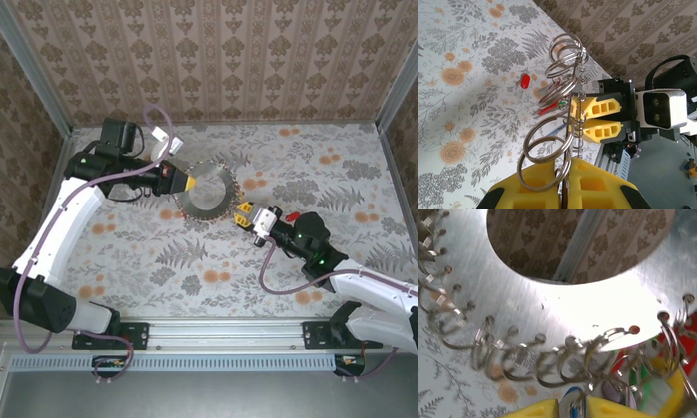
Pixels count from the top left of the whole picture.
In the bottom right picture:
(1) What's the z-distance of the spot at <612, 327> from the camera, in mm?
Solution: roughly 93 millimeters
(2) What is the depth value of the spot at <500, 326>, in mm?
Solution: roughly 102 millimeters
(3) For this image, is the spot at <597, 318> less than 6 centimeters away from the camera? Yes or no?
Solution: no
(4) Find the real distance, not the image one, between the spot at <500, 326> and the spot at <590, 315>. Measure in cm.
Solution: roughly 3.5 centimeters
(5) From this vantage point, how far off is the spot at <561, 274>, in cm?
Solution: roughly 92.3 centimeters
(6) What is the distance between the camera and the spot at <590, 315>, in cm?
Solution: roughly 9.6 centimeters
